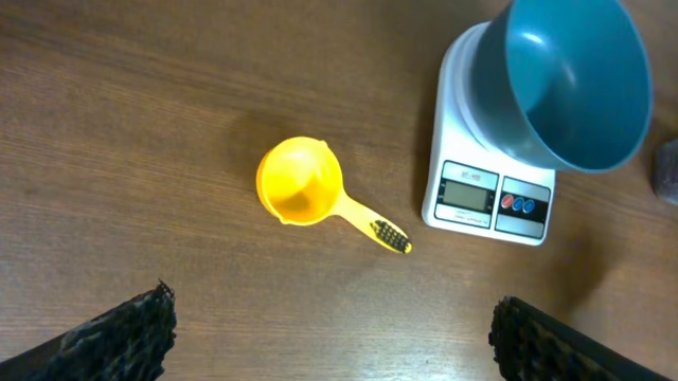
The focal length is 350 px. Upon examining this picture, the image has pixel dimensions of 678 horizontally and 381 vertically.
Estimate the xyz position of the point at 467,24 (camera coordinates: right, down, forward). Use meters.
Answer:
(0.140, -0.182, 0.372)

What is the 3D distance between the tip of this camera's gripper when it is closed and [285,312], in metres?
0.192

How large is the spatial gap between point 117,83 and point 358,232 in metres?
0.217

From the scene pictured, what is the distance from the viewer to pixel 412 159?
0.330 metres

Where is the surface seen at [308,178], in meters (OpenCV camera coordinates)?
(-0.025, -0.011, 0.282)

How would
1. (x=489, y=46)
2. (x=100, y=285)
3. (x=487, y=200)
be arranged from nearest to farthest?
(x=100, y=285)
(x=489, y=46)
(x=487, y=200)

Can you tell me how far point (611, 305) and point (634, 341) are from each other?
60mm

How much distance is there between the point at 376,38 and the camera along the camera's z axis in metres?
0.327

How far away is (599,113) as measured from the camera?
0.328 m

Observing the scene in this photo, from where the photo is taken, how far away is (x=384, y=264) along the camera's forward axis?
30.8 cm

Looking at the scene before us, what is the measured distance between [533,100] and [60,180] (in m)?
0.409

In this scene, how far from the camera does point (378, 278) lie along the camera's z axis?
305mm

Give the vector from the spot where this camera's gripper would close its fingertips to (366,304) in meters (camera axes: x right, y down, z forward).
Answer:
(0.024, 0.064, 0.203)

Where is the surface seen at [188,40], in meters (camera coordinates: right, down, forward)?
(-0.117, -0.116, 0.264)

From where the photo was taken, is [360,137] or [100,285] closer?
[100,285]

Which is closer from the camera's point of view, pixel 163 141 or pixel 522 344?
pixel 522 344

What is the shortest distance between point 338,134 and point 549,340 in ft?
0.811

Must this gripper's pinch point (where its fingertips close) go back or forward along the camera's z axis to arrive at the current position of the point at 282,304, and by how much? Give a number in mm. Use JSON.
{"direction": "forward", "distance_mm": 177}

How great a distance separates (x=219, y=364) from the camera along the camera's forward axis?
25.1 centimetres

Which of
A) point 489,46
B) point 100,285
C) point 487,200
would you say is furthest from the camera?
point 487,200

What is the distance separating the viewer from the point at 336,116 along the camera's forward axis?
0.304 m

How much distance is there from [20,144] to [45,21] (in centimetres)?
8.6

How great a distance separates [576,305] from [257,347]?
36.4cm

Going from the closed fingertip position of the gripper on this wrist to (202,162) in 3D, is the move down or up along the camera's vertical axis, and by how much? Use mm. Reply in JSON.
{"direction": "up", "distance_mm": 56}

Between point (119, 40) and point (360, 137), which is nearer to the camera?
point (119, 40)

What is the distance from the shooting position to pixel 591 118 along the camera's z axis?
0.332 meters

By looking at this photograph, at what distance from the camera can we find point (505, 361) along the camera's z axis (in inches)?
3.70
